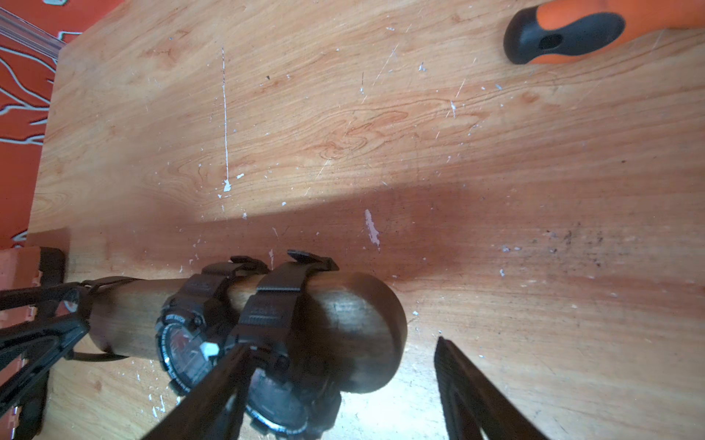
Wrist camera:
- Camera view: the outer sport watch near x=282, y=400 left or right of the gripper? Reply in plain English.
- That's left.
